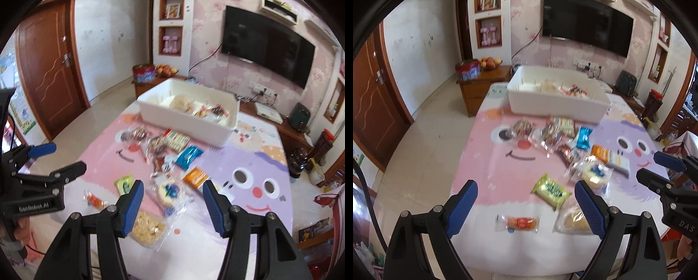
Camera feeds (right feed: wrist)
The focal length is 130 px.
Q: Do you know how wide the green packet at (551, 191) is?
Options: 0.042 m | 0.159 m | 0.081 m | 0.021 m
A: 0.042 m
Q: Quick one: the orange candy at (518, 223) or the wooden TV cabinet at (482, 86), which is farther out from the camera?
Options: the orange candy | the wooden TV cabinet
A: the wooden TV cabinet
